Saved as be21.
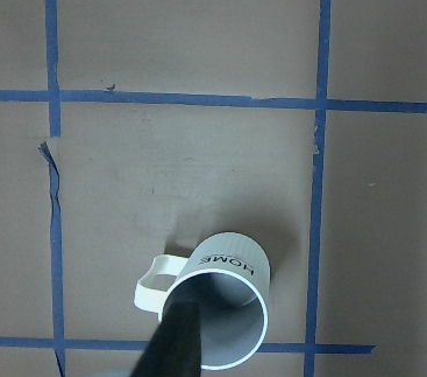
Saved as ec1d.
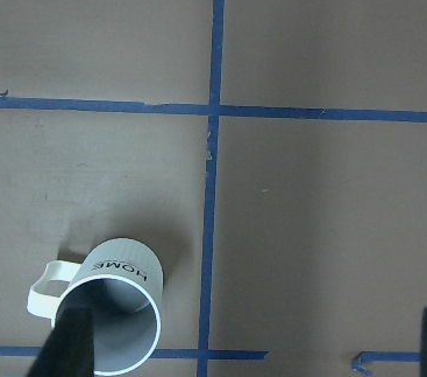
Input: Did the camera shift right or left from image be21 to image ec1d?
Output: right
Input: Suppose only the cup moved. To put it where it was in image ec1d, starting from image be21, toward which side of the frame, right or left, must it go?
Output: left
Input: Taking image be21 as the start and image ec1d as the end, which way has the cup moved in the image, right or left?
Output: left
